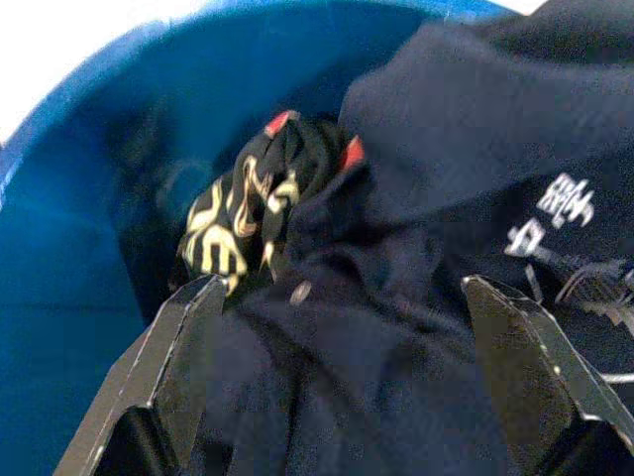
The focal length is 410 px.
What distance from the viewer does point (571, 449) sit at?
0.07 m

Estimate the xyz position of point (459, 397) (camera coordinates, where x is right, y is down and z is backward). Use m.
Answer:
(0.041, 0.048, -0.118)

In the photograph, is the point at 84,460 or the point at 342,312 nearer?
the point at 84,460

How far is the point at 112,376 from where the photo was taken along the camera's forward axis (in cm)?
6.9

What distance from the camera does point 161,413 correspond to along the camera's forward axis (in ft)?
0.23

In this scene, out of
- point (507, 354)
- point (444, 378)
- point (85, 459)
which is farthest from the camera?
point (444, 378)

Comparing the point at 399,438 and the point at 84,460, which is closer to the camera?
the point at 84,460

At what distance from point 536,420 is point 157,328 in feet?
0.25

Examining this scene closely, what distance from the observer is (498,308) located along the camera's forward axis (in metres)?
0.09

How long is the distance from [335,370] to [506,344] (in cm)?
6.2

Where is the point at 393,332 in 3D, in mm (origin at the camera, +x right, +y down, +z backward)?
(27, 36, -146)

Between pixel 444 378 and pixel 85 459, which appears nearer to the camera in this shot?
pixel 85 459

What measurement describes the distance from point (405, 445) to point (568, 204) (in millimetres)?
101

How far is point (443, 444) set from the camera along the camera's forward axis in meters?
0.11

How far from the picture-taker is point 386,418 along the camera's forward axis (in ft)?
0.39

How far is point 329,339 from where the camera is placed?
0.469 feet

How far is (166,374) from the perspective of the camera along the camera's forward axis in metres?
0.07

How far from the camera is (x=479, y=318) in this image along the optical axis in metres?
0.10

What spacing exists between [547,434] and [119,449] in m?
0.07

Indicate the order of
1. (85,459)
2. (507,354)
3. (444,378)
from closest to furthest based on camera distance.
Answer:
(85,459) → (507,354) → (444,378)

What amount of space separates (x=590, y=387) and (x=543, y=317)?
17mm

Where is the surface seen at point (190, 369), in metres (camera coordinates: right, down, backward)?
(-0.026, 0.027, -0.080)
